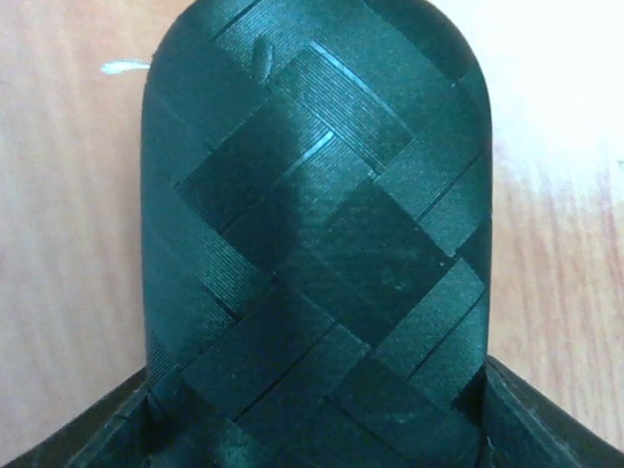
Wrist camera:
### Distance of the point at (427, 127) from the lens?
7.3 cm or so.

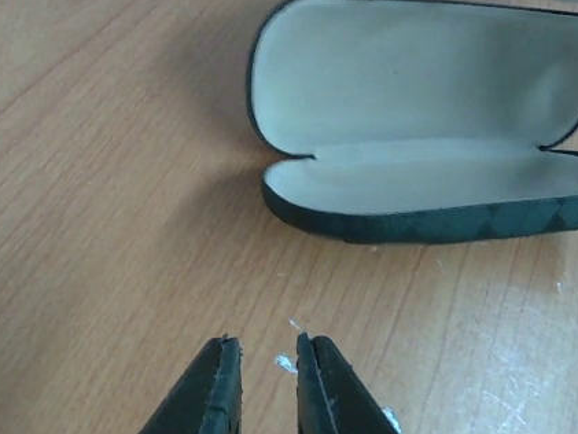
### Distance of the point at (280, 420) from the lens?
17.0 cm or so.

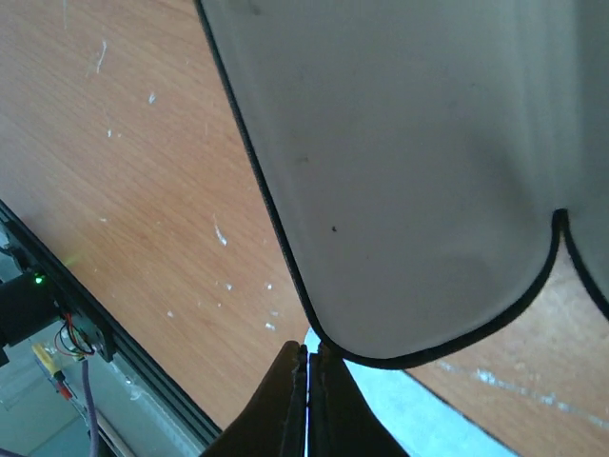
### Distance of the point at (570, 261) from the lens?
9.0 cm or so.

